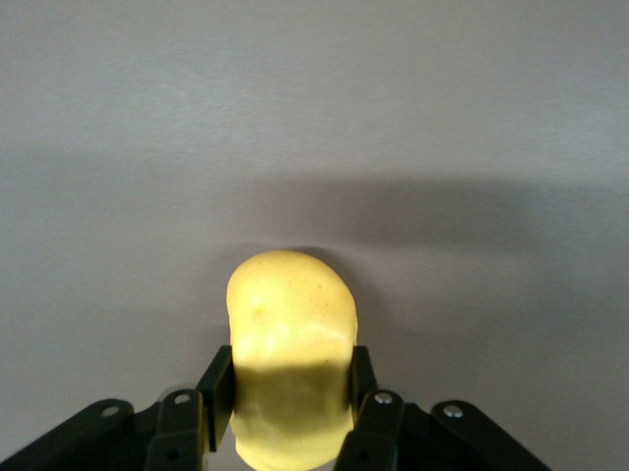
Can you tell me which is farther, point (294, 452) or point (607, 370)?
point (607, 370)

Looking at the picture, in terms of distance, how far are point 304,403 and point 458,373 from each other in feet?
0.253

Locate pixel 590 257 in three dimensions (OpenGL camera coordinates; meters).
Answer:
(0.114, -0.008, -0.158)

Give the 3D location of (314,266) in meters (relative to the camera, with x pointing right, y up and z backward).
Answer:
(-0.001, -0.010, -0.148)

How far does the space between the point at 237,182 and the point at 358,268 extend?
0.064 meters

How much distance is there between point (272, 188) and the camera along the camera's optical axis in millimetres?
163

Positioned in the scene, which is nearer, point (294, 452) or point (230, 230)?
point (294, 452)

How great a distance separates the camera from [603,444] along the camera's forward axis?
0.172 meters

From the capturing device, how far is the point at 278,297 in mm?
137

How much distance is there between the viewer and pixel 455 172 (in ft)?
0.513

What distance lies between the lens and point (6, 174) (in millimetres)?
169

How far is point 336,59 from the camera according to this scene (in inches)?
5.99

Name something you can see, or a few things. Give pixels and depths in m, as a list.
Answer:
- potato (291,358): 0.134 m

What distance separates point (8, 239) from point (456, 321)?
208 mm

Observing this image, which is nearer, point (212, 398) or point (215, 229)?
point (212, 398)

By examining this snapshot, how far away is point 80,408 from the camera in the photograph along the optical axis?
7.35 inches

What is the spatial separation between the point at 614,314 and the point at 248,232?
162 mm

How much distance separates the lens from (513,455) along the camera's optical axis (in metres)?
0.090
